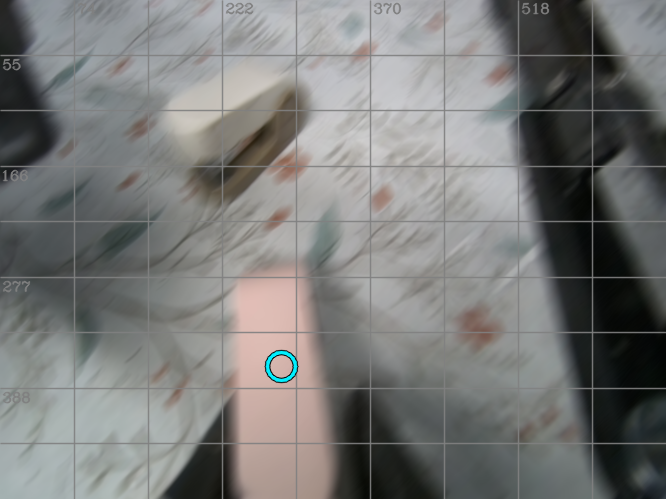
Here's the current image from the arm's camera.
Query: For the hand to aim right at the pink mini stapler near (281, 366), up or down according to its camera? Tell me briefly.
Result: Should be up.
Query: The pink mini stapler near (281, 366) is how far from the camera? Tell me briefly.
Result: It's about 3 inches away.
